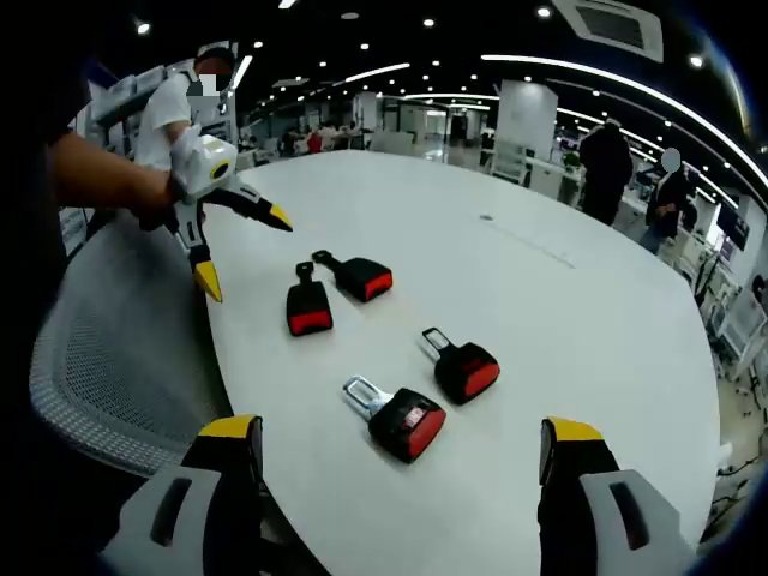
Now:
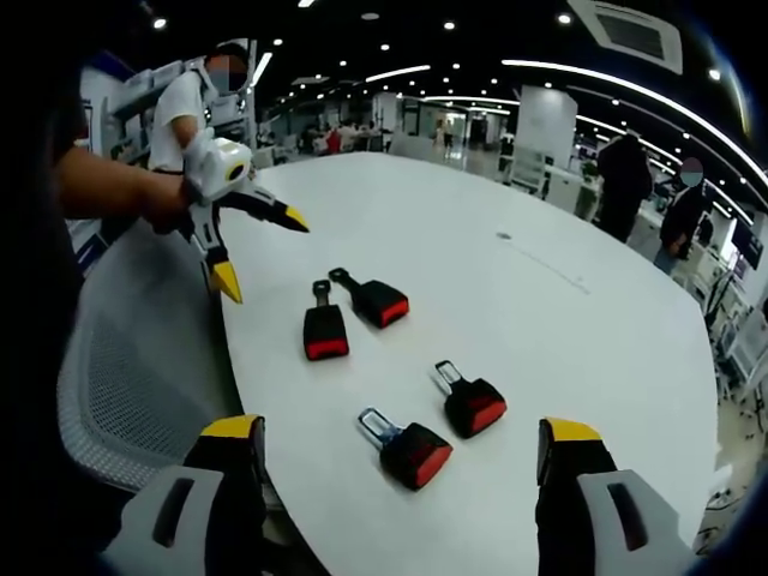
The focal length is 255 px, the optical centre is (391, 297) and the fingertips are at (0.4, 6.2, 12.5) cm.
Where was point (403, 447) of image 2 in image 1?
[393, 416]
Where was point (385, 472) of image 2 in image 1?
[375, 443]
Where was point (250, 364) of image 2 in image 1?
[233, 345]
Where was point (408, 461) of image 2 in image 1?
[399, 430]
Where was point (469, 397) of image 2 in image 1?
[460, 362]
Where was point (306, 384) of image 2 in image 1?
[290, 359]
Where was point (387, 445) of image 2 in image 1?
[375, 415]
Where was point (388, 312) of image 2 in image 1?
[371, 286]
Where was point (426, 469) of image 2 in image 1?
[419, 438]
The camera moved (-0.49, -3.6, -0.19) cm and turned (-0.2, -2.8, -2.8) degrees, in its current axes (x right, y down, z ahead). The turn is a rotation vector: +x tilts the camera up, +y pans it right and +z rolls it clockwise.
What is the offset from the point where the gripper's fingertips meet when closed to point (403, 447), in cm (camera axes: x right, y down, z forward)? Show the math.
Same point in image 1: (393, 416)
Lens distortion: too large to triangulate
Estimated depth ≈ 18.9 cm
Right of the camera ≈ 1.0 cm
Down from the camera ≈ 12.8 cm
From the fingertips = (right, down, depth) − fingertips = (1.0, 12.8, 18.9) − (0.4, 6.2, 12.5) = (0.6, 6.6, 6.4) cm
Between the fingers? no
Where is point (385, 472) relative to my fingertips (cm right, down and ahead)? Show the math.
Same point in image 1: (375, 443)
Lens distortion: too large to triangulate
Estimated depth ≈ 19.1 cm
Right of the camera ≈ -0.5 cm
Down from the camera ≈ 15.8 cm
From the fingertips = (right, down, depth) − fingertips = (-0.5, 15.8, 19.1) − (0.4, 6.2, 12.5) = (-0.9, 9.6, 6.6) cm
Between the fingers? no
